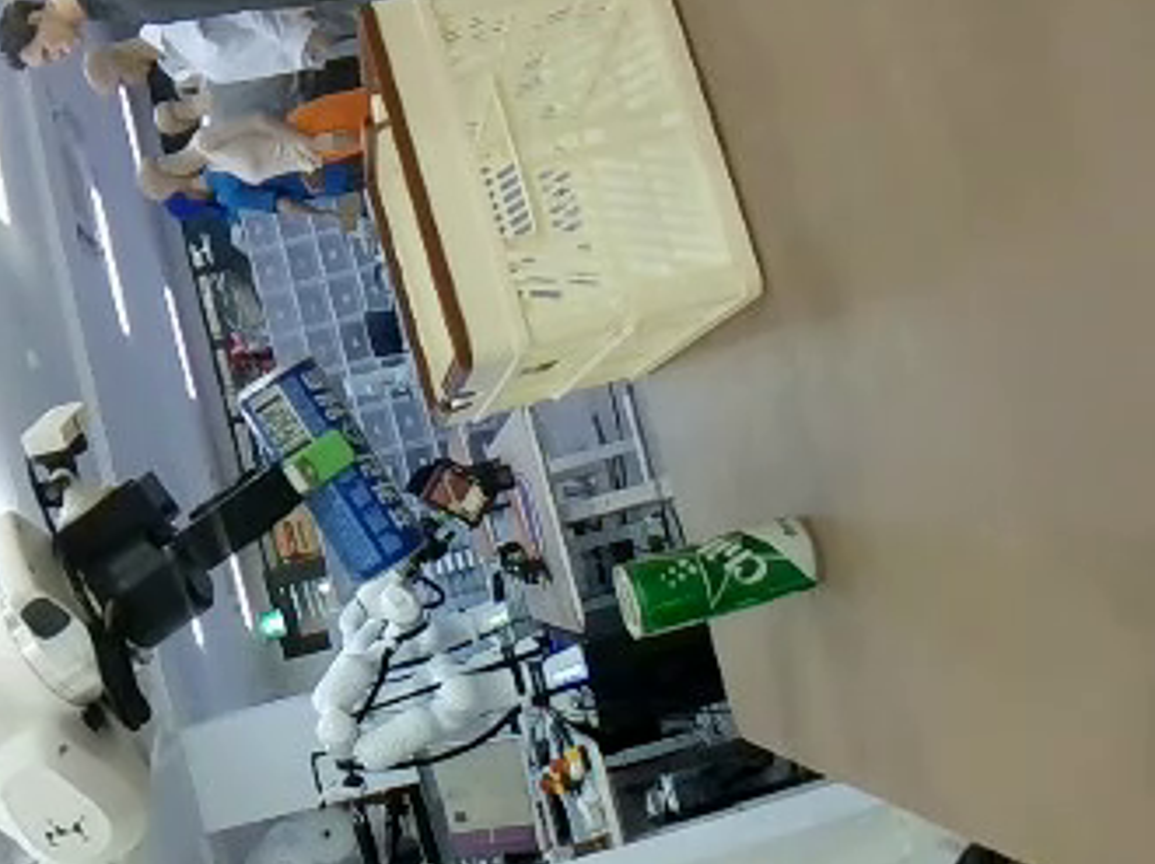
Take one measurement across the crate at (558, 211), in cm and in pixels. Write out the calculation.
Physical span ≈ 22.2 cm
Edges: (378, 222), (717, 133)
Span in the image = √((717 - 378)² + (222 - 133)²) = 350 px
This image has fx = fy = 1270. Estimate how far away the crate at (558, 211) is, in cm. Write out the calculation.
Depth = focal length × physical span / span in the image = 1270 × 22.2 / 350 = 80.6 cm
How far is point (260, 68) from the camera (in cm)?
372.6
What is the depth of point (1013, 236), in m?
0.447
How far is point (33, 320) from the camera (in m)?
4.942
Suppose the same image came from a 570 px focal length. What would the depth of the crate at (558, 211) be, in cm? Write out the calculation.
Depth = focal length × physical span / span in the image = 570 × 22.2 / 350 = 36.2 cm
